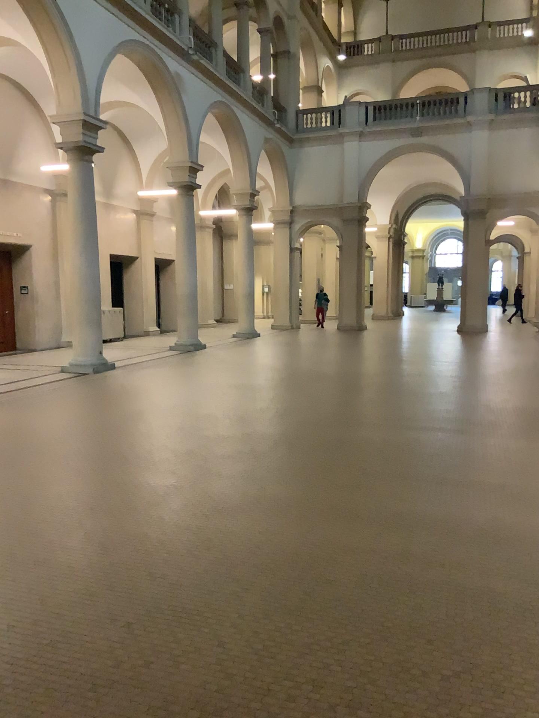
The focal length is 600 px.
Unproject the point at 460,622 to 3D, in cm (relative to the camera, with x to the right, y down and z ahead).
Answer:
(89, 126, 277)

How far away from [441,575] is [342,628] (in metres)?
0.77

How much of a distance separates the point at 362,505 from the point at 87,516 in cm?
191

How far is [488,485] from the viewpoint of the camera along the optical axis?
4598mm

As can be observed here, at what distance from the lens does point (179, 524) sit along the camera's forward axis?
3.89 meters

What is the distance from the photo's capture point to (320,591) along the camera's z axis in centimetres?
306

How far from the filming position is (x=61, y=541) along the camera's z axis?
144 inches

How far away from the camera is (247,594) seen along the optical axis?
119 inches

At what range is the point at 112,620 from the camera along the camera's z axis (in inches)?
110

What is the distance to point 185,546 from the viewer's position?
3564 mm

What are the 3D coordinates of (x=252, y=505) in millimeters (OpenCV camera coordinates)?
(-112, 1095, 4246)

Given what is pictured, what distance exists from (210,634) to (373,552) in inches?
47.3

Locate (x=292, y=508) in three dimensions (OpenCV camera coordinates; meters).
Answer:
(0.17, 1.10, 4.20)

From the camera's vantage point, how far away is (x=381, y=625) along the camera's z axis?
9.02 ft

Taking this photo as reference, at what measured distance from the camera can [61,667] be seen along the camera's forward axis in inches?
96.2
